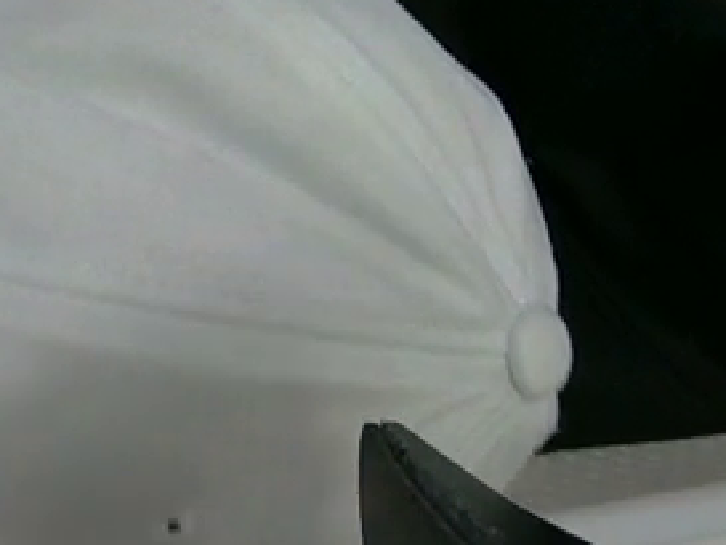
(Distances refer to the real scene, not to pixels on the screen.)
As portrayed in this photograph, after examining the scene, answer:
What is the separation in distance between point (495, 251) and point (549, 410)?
0.109 feet

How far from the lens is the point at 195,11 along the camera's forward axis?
0.602 feet

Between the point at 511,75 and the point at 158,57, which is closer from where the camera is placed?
the point at 158,57

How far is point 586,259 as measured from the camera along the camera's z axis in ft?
1.012

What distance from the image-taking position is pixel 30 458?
0.171 metres

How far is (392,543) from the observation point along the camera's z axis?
0.417 ft

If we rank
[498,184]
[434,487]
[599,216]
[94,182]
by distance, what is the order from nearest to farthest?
[434,487]
[94,182]
[498,184]
[599,216]

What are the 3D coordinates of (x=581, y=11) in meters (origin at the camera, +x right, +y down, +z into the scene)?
(0.054, -0.066, 0.282)

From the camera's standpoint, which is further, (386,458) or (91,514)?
(91,514)

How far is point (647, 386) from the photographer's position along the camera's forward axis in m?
0.320

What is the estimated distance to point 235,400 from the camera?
173 millimetres

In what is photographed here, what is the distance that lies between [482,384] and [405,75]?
57 millimetres

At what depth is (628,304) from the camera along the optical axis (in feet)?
1.017

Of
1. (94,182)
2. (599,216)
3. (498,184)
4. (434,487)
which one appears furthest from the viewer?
(599,216)

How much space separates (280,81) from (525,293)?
0.059 metres

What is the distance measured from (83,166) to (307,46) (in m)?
0.045

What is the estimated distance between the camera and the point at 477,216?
0.193 meters

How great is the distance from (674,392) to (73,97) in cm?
21.6

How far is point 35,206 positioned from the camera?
166mm

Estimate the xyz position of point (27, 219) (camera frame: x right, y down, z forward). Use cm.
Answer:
(-5.5, -0.9, 16.5)

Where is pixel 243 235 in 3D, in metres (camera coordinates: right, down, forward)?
(-0.020, -0.006, 0.173)

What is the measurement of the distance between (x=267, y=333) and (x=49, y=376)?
3.7 cm

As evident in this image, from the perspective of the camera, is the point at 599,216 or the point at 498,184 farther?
the point at 599,216
